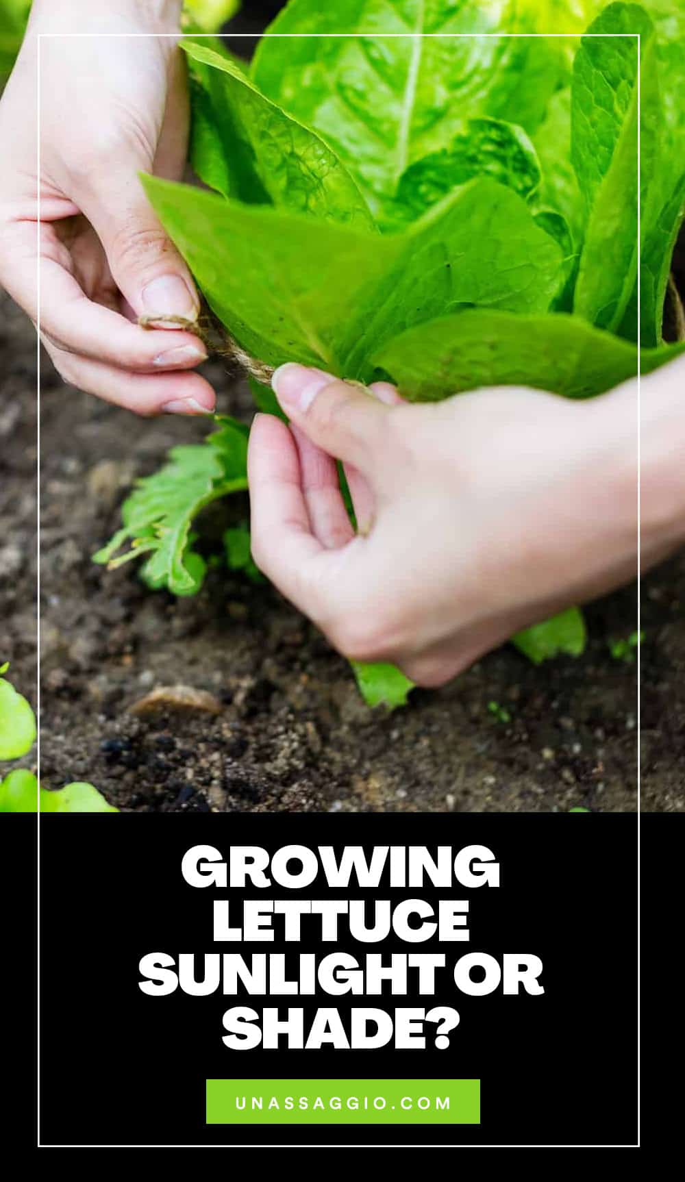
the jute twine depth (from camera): 587 millimetres
